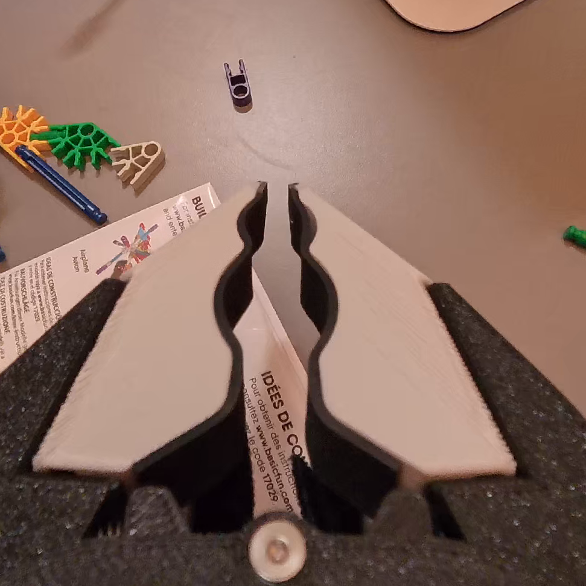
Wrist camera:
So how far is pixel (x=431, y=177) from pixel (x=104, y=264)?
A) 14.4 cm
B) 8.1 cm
A)
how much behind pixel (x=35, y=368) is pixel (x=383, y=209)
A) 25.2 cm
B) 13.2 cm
B)
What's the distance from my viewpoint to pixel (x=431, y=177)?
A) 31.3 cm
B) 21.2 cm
B)
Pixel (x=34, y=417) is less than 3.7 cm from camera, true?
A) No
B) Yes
A)
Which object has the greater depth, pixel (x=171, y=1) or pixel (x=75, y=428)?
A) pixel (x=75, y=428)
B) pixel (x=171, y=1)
B)
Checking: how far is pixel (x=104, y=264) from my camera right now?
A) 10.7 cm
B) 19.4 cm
B)
